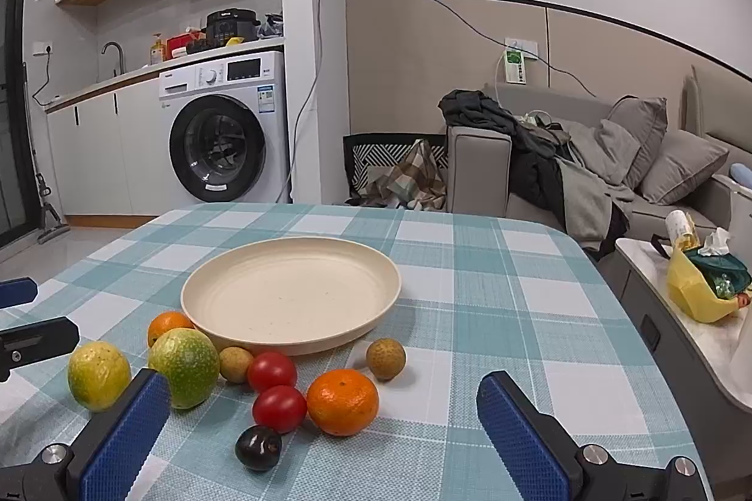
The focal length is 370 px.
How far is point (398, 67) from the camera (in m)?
1.664
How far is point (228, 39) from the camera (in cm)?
152.1
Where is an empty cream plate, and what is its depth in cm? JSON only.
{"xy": [292, 293], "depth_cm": 35.3}
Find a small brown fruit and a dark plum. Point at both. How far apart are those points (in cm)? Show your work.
Small brown fruit: at (235, 364), depth ≈ 23.7 cm
Dark plum: at (259, 447), depth ≈ 17.6 cm
Gap in the image plane ≈ 3.9 cm
Depth gap = 23.7 - 17.6 = 6.1 cm
Straight-line distance = √(gap in the image plane² + depth gap²) = √(3.9² + 6.1²) = 7.2 cm
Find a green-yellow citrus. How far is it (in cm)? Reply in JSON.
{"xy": [187, 367], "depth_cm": 20.8}
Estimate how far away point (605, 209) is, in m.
0.916
